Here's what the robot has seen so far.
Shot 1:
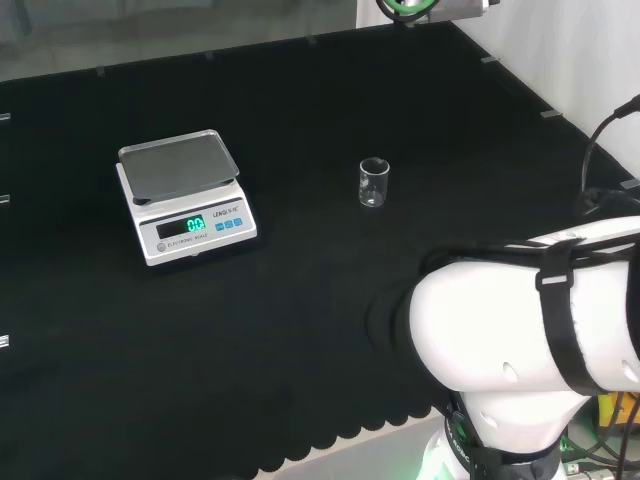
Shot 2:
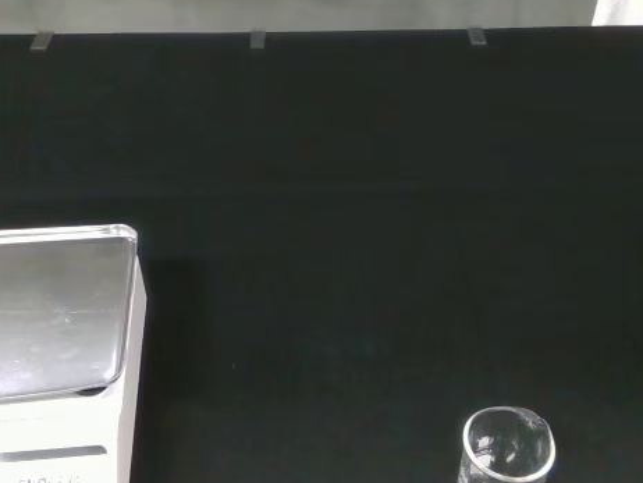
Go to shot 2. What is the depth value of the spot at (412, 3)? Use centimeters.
Around 115.4 cm
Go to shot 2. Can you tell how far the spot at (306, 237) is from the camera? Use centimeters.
Around 75.0 cm
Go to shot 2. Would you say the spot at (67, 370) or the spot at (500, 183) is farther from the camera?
The spot at (500, 183)
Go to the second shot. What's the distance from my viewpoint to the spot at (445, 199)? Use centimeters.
Around 79.5 cm
